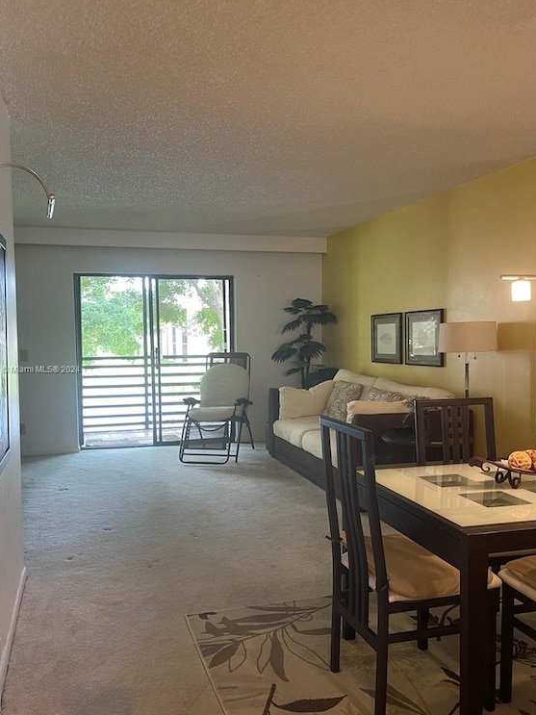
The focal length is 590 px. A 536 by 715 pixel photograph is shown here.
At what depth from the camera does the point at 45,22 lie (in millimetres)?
2150

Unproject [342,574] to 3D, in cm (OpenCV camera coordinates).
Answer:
(30, 87, 236)

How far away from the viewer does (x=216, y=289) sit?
23.6 ft

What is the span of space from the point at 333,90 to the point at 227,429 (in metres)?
4.56

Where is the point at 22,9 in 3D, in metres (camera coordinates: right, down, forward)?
(-0.85, -1.20, 2.06)

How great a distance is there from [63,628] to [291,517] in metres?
1.96

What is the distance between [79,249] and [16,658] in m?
4.98

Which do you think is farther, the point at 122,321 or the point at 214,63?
the point at 122,321

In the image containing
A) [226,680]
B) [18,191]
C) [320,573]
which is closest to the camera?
[226,680]

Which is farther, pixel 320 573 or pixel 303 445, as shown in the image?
pixel 303 445

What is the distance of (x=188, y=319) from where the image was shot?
23.3 feet

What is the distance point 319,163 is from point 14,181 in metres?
2.17

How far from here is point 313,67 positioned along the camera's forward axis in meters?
2.54

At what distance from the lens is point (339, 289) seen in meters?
6.93

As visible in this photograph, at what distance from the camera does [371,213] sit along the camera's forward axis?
18.9 feet

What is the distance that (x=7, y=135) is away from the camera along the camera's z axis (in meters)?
2.98

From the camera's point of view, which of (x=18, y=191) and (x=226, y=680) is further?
(x=18, y=191)

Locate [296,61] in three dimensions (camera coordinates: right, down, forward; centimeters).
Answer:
(12, -122, 247)

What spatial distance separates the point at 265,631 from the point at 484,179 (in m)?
3.50

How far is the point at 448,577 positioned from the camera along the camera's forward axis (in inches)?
81.0

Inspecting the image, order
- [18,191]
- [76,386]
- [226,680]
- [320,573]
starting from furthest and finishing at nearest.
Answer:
[76,386] → [18,191] → [320,573] → [226,680]

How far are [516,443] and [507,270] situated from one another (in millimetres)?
1204

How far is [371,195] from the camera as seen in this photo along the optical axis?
16.3 ft
